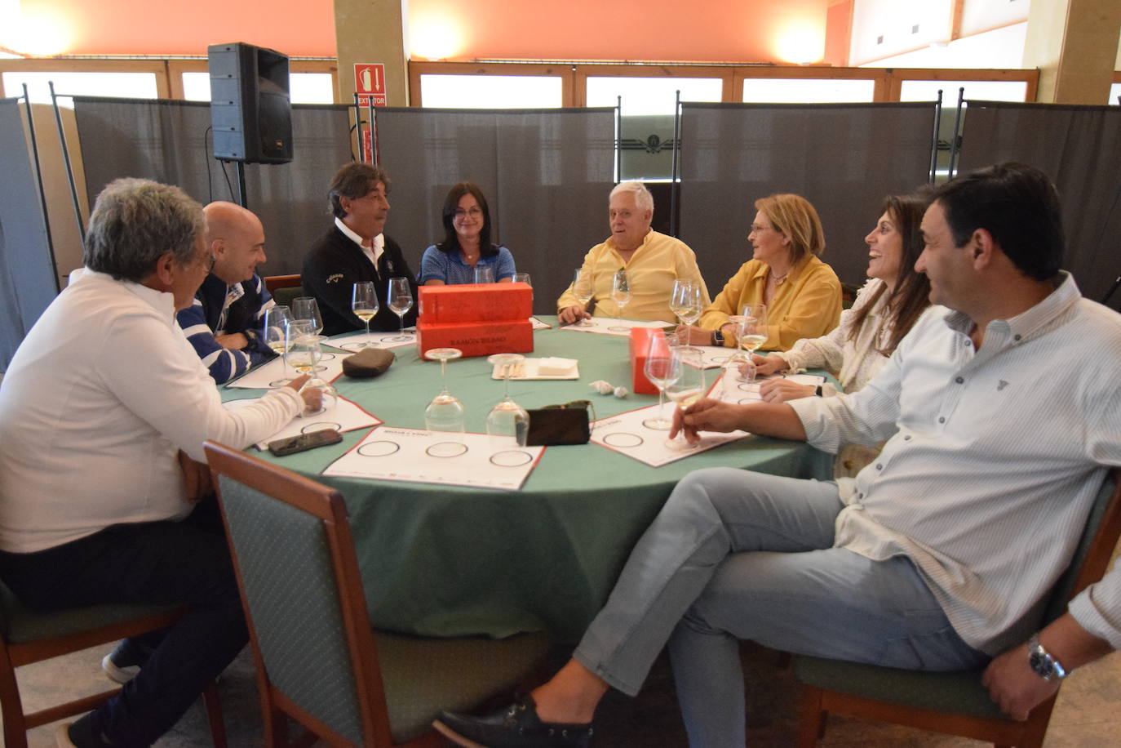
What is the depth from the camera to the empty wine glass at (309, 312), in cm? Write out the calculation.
Edge pixels: (316, 299), (316, 332)
True size across the view: about 11.0 cm
Size in pixels = 332 - 299 = 33 px
Focal length: about 710 px
Depth = focal length * true size / size in pixels = 710 * 11.0 / 33 = 236.7 cm
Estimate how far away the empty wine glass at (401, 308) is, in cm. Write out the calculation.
Edge pixels: (393, 277), (405, 328)
True size across the view: about 20.6 cm
Size in pixels = sqrt((405 - 393)^2 + (328 - 277)^2) = 52 px
Depth = focal length * true size / size in pixels = 710 * 20.6 / 52 = 281.3 cm
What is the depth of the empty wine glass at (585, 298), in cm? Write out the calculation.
Edge pixels: (583, 268), (584, 320)
True size across the view: about 29.1 cm
Size in pixels = sqrt((584 - 583)^2 + (320 - 268)^2) = 52 px
Depth = focal length * true size / size in pixels = 710 * 29.1 / 52 = 397.3 cm
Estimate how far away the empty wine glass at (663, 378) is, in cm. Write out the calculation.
Edge pixels: (662, 333), (662, 430)
True size across the view: about 22.8 cm
Size in pixels = 430 - 333 = 97 px
Depth = focal length * true size / size in pixels = 710 * 22.8 / 97 = 166.9 cm
